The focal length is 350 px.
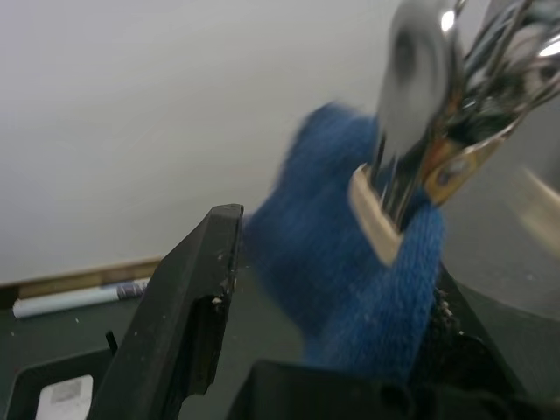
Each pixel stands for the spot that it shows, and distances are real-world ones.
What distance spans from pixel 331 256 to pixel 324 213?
16 millimetres

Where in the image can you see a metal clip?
(411, 166)

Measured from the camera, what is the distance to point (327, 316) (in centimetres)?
8.7

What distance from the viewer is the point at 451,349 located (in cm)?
6.2

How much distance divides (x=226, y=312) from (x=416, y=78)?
2.51 inches

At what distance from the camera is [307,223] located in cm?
10.7

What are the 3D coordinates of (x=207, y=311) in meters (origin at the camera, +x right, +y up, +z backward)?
(-0.014, -0.019, -0.066)

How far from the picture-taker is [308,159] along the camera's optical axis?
0.378ft

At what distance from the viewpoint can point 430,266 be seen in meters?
0.066

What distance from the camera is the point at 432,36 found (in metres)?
0.070

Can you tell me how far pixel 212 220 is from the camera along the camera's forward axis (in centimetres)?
8.9

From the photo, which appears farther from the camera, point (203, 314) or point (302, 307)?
point (302, 307)

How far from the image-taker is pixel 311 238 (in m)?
0.102

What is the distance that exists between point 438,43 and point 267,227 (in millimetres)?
71

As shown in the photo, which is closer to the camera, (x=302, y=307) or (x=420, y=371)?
(x=420, y=371)

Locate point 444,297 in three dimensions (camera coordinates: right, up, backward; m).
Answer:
(0.031, -0.017, -0.066)
